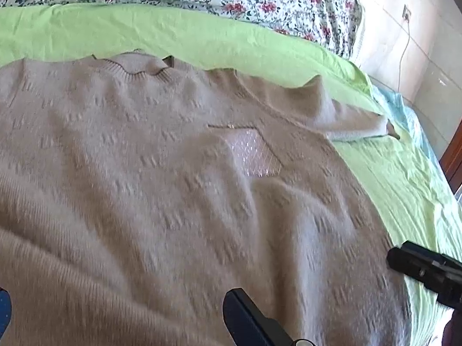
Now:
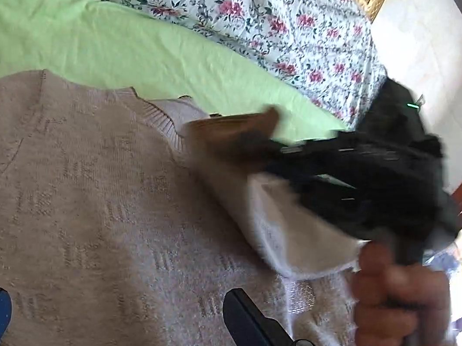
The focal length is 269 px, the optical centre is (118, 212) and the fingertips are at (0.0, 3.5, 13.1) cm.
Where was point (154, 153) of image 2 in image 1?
[107, 85]
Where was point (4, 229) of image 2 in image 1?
[4, 138]
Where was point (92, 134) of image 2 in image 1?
[61, 85]
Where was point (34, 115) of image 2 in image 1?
[21, 82]
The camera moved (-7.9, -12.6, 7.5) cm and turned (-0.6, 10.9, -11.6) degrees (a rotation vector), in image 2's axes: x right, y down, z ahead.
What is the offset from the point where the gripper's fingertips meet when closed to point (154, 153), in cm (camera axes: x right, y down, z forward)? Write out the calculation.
In image 1: (107, 85)
Lens distortion: too large to triangulate
Estimated depth ≈ 25.3 cm
Right of the camera ≈ 3.6 cm
Down from the camera ≈ -5.6 cm
From the fingertips = (right, down, depth) − fingertips = (3.6, -5.6, 25.3) − (0.0, 3.5, 13.1) = (3.6, -9.1, 12.2) cm
Between the fingers? no
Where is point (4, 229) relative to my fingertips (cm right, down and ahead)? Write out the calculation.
In image 1: (4, 138)
Lens distortion: too large to triangulate
Estimated depth ≈ 16.8 cm
Right of the camera ≈ -7.6 cm
Down from the camera ≈ 1.2 cm
From the fingertips = (right, down, depth) − fingertips = (-7.6, 1.2, 16.8) − (0.0, 3.5, 13.1) = (-7.6, -2.3, 3.7) cm
Between the fingers? no
